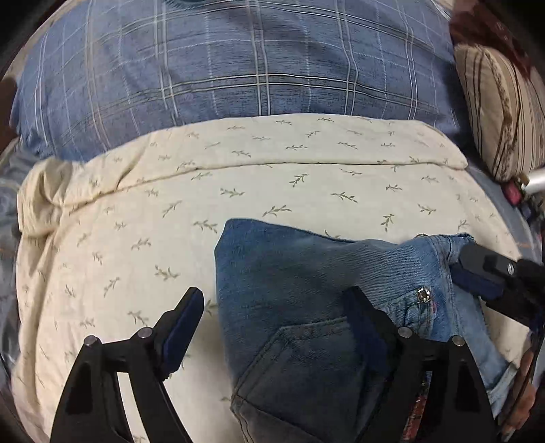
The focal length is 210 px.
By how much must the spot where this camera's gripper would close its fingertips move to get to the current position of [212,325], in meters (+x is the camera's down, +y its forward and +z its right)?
(0.033, 0.011, -0.044)

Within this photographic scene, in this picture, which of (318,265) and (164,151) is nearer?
(318,265)

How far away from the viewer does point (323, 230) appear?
0.18m

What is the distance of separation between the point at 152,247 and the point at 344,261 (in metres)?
0.17

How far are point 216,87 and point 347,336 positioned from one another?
350mm

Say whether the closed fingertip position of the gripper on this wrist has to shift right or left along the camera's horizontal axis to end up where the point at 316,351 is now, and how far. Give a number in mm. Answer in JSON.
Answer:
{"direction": "right", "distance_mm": 22}

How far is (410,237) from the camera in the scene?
0.18 meters

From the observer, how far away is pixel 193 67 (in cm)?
23.1

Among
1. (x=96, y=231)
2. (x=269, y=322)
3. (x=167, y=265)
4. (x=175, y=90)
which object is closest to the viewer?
(x=269, y=322)

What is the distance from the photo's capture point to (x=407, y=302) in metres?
0.09

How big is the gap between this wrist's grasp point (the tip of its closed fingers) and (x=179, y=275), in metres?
0.09

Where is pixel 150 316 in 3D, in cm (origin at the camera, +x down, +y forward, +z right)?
(6.8, 14.4, -10.1)

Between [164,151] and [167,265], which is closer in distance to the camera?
[167,265]

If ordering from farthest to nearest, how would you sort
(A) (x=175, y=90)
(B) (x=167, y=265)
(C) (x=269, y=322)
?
(A) (x=175, y=90) > (B) (x=167, y=265) > (C) (x=269, y=322)

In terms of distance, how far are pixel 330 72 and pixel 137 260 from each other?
386 mm

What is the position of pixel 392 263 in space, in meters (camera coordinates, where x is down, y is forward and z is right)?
(0.016, 0.102, 0.067)

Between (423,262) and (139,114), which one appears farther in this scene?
(139,114)

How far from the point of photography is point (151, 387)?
0.141 feet

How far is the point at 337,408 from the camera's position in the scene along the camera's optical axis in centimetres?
7.1

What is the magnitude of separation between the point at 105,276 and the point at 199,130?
0.799ft

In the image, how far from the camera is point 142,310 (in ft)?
0.48

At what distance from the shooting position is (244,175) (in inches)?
9.01

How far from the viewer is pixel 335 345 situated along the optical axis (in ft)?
0.29

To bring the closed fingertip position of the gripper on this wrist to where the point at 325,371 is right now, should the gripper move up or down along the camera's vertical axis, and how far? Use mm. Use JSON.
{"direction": "down", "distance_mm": 30}

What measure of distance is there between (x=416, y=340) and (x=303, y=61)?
0.37 m

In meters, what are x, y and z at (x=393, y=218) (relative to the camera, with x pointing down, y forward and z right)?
(-0.016, 0.190, 0.126)

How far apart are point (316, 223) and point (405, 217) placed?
10.2 centimetres
